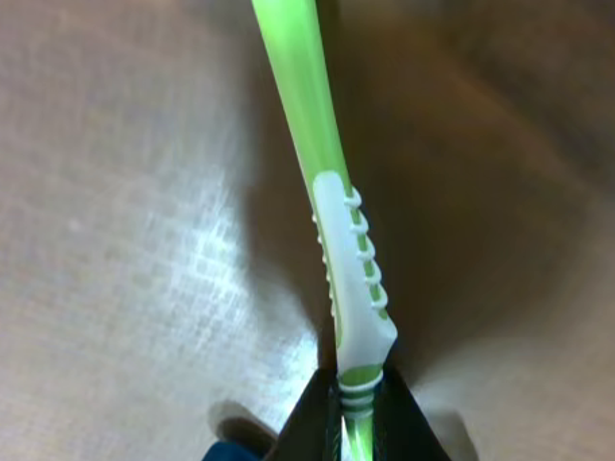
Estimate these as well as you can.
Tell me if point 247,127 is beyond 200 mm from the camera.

No.

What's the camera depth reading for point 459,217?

Around 77 mm.

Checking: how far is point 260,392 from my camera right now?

Estimated at 100 mm.

